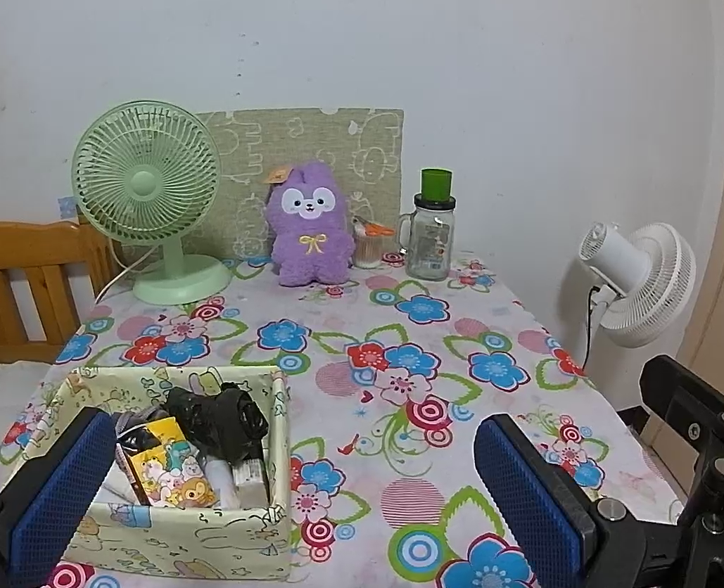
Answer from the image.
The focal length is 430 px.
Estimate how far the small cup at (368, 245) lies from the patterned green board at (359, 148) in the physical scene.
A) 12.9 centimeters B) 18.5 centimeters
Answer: B) 18.5 centimeters
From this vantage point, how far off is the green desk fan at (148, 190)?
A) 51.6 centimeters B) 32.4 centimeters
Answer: A) 51.6 centimeters
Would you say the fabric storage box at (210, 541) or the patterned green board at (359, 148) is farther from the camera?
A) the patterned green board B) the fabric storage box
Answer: A) the patterned green board
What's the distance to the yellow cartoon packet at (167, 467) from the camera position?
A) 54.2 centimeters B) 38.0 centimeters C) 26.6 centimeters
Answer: C) 26.6 centimeters
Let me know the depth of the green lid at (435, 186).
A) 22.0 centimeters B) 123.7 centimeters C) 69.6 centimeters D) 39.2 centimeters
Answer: C) 69.6 centimeters
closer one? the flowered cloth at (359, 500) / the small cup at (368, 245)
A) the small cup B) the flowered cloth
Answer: B) the flowered cloth
